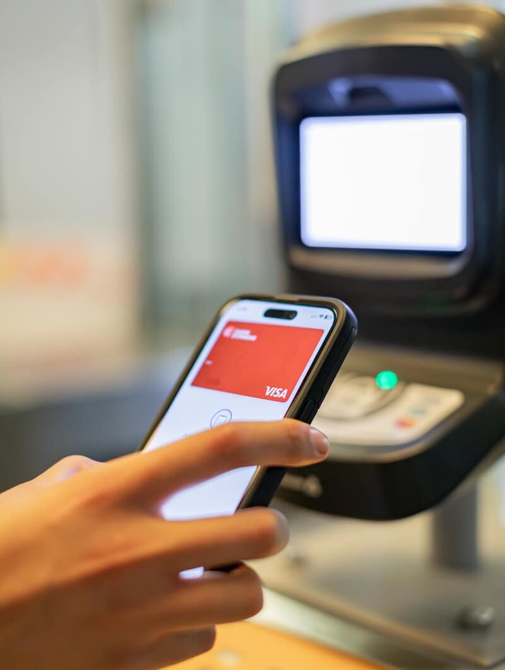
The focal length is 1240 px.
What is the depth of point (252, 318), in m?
0.696
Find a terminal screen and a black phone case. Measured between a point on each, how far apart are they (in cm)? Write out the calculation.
Terminal screen: at (384, 182), depth ≈ 78.5 cm
Black phone case: at (305, 391), depth ≈ 60.7 cm
Gap across the image ≈ 13.6 cm
Depth gap = 78.5 - 60.7 = 17.8 cm
Distance = sqrt(gap across the image^2 + depth gap^2) = sqrt(13.6^2 + 17.8^2) = 22.4 cm
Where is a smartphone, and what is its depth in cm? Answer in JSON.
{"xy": [252, 388], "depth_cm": 64.8}
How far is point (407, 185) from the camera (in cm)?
77.3
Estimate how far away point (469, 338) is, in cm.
77.2
